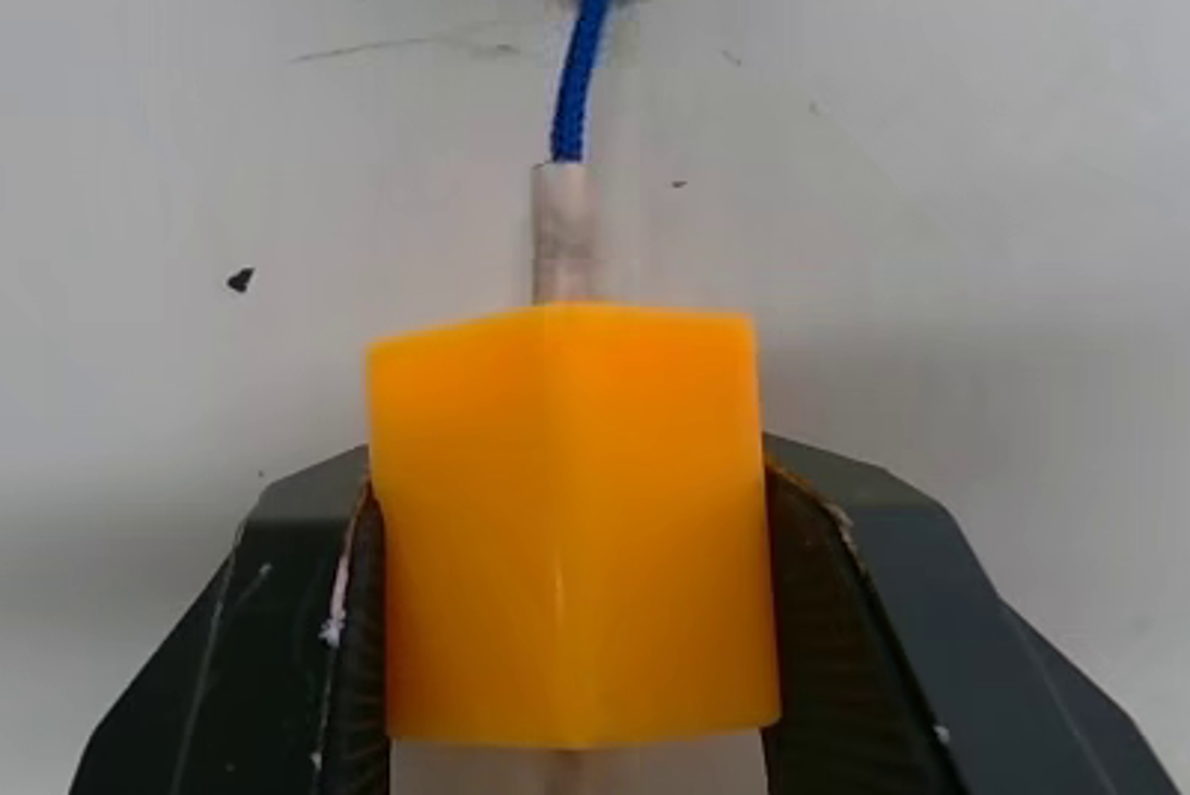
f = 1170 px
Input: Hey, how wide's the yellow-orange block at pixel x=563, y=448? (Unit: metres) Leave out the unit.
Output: 0.027
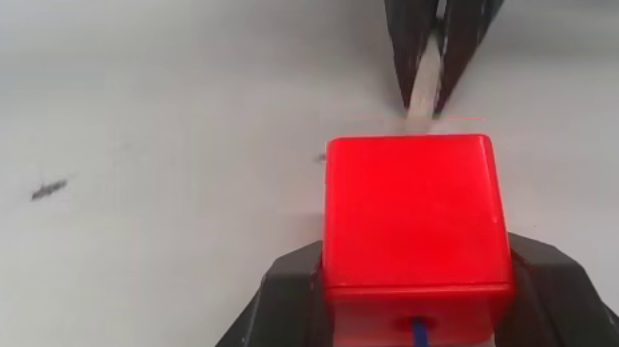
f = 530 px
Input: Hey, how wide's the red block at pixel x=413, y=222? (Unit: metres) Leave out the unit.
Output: 0.028
